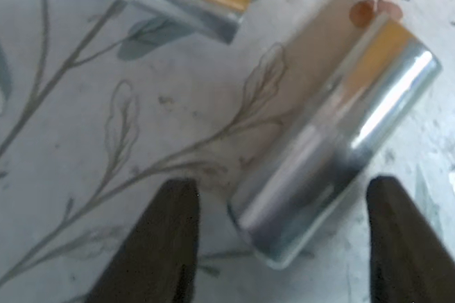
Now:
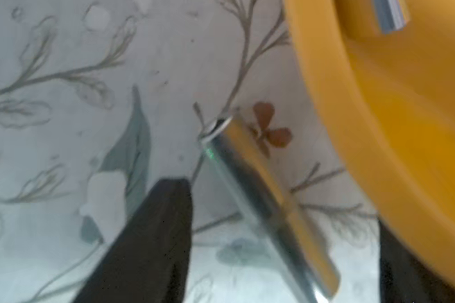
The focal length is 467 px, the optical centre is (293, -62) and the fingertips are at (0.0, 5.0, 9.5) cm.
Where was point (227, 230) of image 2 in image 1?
[115, 23]
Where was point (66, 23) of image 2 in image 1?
out of view
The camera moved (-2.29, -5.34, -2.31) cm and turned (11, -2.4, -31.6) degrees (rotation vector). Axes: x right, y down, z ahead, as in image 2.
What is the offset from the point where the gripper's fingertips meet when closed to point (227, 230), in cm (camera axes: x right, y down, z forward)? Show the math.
Same point in image 1: (115, 23)
Lens distortion: small
Corrected for the turn = (115, 23) rotated by (-11, 2.4, 31.6) degrees = (88, 8)
Shift in y = 8 - 230 = -222 px
Pixels from centre = 8 - (-62) = 70 px
Depth = (focal length × move down - pixels from centre × move ahead) / shift = (467 × (-5.34) - 70 × (-2.31)) / (-222) = (-2493.78 - (-161.7)) / (-222) = -2332.08 / (-222) = 10.5 cm
Right of the camera ≈ -1.4 cm
Down from the camera ≈ 6.2 cm
From the fingertips = (right, down, depth) - fingertips = (-1.4, 6.2, 10.5) - (0.0, 5.0, 9.5) = (-1.4, 1.2, 1.0) cm
Between the fingers? maybe
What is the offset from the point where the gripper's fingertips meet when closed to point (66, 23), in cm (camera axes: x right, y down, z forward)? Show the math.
Same point in image 1: out of view, so can't triangulate
Depth by eye ≈ 11.4 cm
Right of the camera ≈ -5.5 cm
Down from the camera ≈ 1.9 cm
From the fingertips = (right, down, depth) - fingertips = (-5.5, 1.9, 11.4) - (0.0, 5.0, 9.5) = (-5.5, -3.1, 1.9) cm
Between the fingers? no
